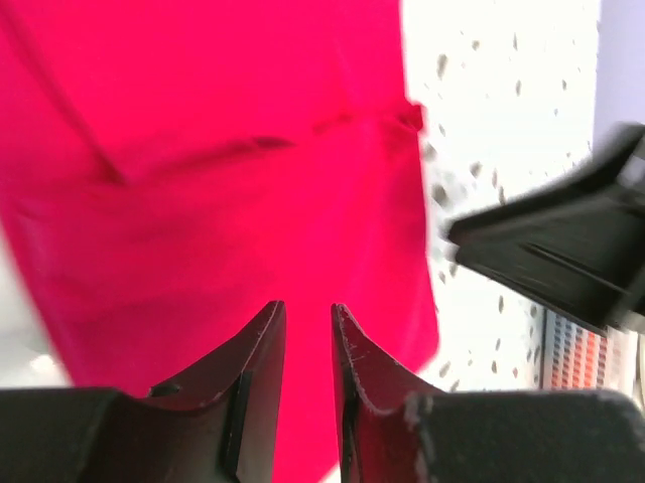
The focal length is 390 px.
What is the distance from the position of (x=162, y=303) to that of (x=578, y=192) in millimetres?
227

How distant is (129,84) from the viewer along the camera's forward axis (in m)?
0.154

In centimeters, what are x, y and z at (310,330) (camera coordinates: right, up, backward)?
(-1.1, -5.2, -23.6)

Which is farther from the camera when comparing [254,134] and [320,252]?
[320,252]

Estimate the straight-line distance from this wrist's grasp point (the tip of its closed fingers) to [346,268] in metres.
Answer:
0.103

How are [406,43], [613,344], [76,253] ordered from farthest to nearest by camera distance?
[613,344], [406,43], [76,253]

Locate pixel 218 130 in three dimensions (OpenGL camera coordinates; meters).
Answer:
(-0.051, 0.053, -0.181)

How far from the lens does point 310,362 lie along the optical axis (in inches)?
9.46

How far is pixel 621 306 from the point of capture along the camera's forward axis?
0.181m

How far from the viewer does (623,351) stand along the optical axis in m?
0.468

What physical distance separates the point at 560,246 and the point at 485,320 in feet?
0.767

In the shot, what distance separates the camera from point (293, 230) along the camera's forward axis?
219mm

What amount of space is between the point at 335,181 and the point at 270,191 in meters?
0.045

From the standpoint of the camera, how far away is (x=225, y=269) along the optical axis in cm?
19.3

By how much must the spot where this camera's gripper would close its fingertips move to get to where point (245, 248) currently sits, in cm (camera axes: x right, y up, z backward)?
(-3.4, 2.3, -5.1)

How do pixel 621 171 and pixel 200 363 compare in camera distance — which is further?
pixel 621 171

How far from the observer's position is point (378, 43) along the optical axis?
253 mm

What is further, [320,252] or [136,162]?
[320,252]

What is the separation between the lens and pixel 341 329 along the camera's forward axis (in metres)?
0.112

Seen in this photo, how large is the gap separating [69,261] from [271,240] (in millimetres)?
93

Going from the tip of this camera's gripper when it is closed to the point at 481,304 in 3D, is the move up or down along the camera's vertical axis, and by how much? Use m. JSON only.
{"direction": "down", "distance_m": 0.036}

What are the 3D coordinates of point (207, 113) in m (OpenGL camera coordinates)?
(-0.055, 0.059, -0.176)

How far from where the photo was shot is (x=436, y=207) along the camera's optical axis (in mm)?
323

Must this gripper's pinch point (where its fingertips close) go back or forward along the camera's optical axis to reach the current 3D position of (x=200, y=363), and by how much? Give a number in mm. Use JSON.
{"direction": "back", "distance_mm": 62}

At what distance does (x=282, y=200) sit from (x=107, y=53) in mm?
100

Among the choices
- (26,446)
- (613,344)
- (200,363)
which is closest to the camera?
(26,446)

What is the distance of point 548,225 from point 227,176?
0.158m
